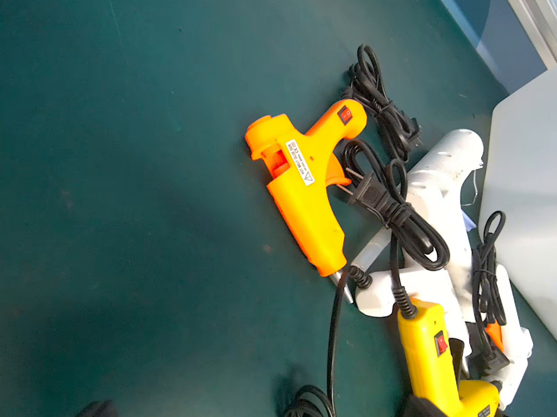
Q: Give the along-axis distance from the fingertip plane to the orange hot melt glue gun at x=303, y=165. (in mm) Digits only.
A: 111
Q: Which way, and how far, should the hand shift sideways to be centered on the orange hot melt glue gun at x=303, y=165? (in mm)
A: right: 23
